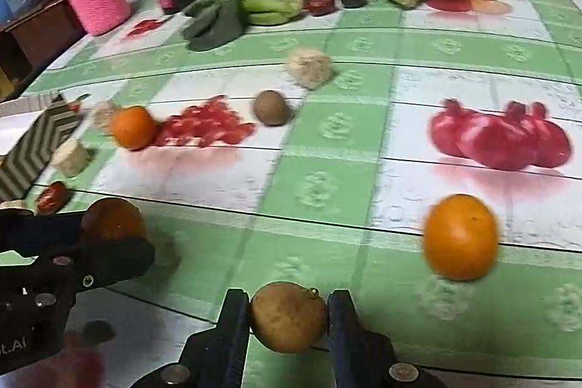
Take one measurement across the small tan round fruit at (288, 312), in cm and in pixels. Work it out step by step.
Physical size ≈ 2.2 cm
Edges: (288, 282), (288, 354)
Apparent size = 354 − 282 = 72 px
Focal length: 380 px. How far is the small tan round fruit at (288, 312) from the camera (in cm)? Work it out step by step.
Depth = focal length × physical size / apparent size = 380 × 2.2 / 72 = 11.6 cm
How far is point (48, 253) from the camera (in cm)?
12.4
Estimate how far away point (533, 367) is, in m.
0.114
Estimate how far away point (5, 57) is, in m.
1.603
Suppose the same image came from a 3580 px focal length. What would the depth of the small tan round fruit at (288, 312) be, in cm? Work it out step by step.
Depth = focal length × physical size / apparent size = 3580 × 2.2 / 72 = 109.4 cm
